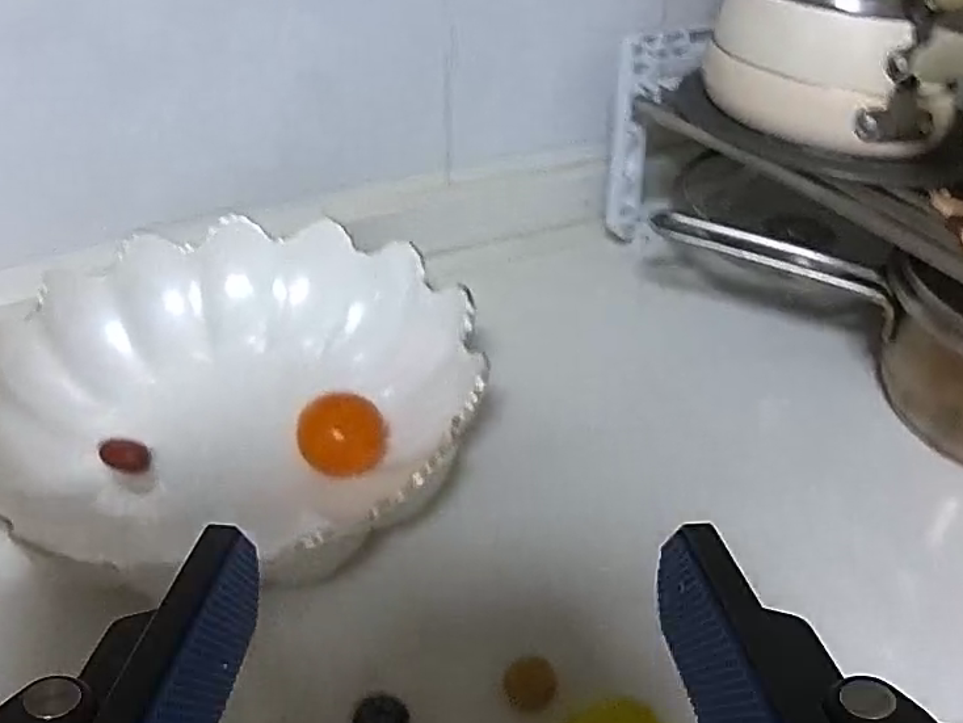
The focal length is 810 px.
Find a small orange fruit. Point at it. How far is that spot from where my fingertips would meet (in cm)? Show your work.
Where the fingertips would meet: at (464, 542), depth ≈ 12.9 cm
Small orange fruit: at (340, 433), depth ≈ 39.3 cm
Forward = object depth − fingertip depth = 39.3 − 12.9 = 26.4 cm
Right of the fingertips ≈ -5.9 cm
Down from the fingertips ≈ 1.9 cm
Straight-line distance = √(forward² + right² + down²) = √(26.4² + (-5.9)² + 1.9²) = 27.1 cm
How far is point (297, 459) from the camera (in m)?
0.419
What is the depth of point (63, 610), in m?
0.338
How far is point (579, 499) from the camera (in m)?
0.403
